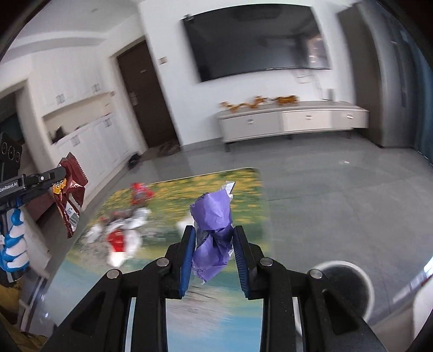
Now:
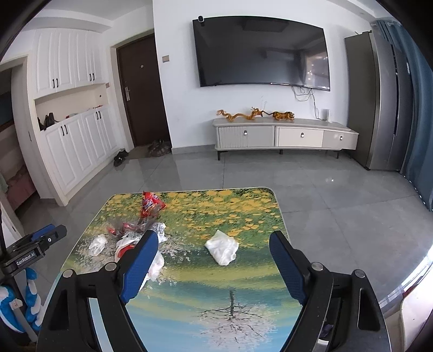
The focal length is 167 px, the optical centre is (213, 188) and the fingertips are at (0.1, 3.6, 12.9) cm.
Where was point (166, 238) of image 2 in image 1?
[147, 221]
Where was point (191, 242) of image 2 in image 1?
[169, 224]
